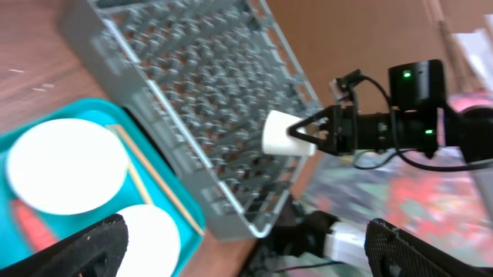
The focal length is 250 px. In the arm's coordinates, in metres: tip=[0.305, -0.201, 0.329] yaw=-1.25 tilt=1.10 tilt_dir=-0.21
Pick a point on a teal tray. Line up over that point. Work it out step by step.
Teal tray: pixel (96, 111)
Going straight down, the gripper lands at: (58, 241)
Error right in the image ≈ -0.001 m
Error up in the image ≈ 0.189 m
Image right, in the arm's axes = (cos(yaw), sin(yaw)) = (cos(-1.25), sin(-1.25)) = (0.315, -0.949)
Image up, in the arm's axes = (-sin(yaw), cos(yaw)) = (0.949, 0.315)
Move = error right · image right + error up · image up = -0.001 · (0.315, -0.949) + 0.189 · (0.949, 0.315) = (0.179, 0.060) m
Target = tip + move = (0.305, -0.201) + (0.179, 0.060) = (0.484, -0.141) m
Length of the move = √(0.179² + 0.060²) = 0.189 m
Lined up to begin with (within 0.02 m)? 0.189 ≥ 0.02, so no
